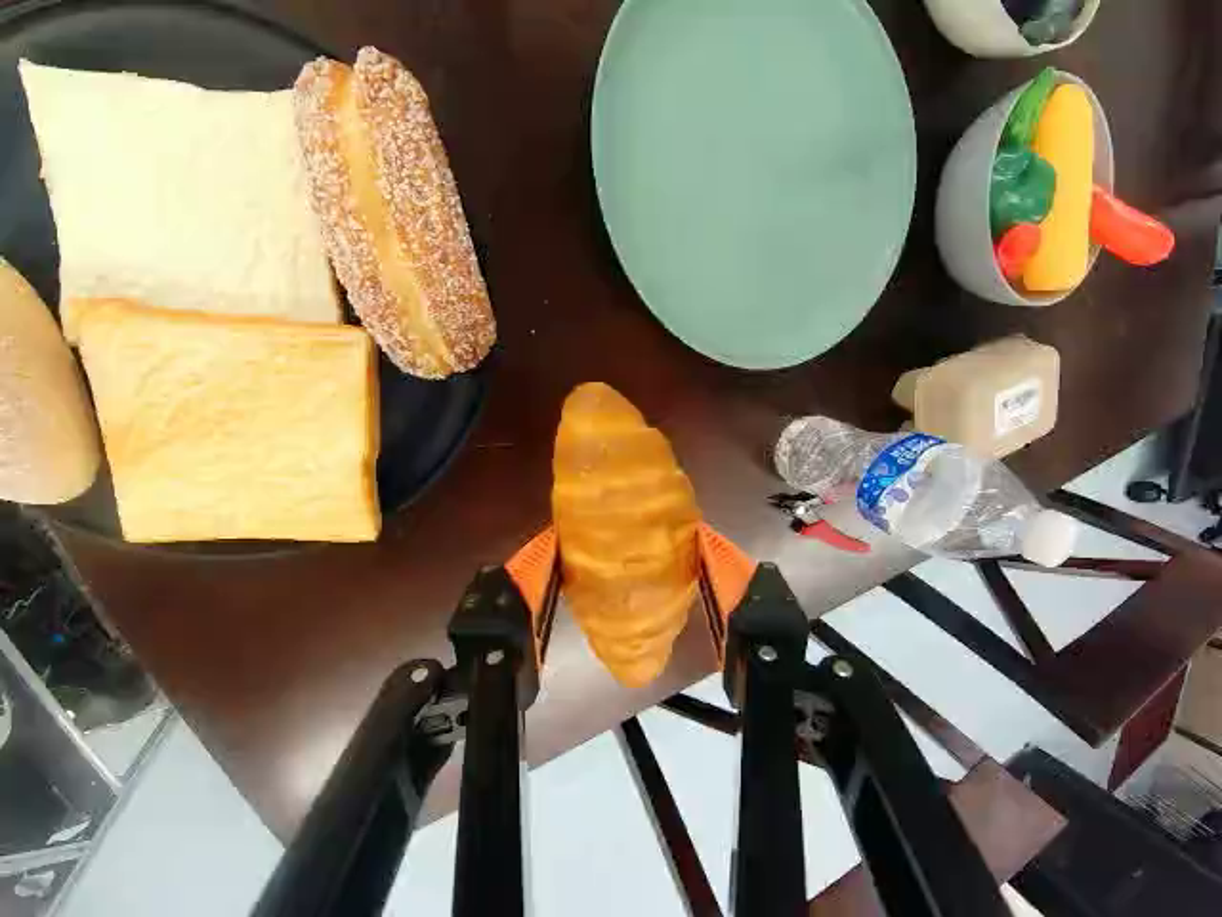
Please estimate how far the black plate @ (430, 421) lies from the bowl @ (961, 211). Tell me briefly.

The straight-line distance between the black plate @ (430, 421) and the bowl @ (961, 211) is 39.9 cm.

How much jaw opening does the sugared bun @ (396, 214) require? Tell me briefly.

A gripper closing on the sugared bun @ (396, 214) needs an opening of about 5.8 cm.

What is the depth value of the sugared bun @ (396, 214)? Tell me briefly.

Measured from the camera, the sugared bun @ (396, 214) is 18.5 cm away.

What distance is the dark table @ (545, 316) from the camera at? Tell me briefly.

The dark table @ (545, 316) sits 28.2 cm from the camera.

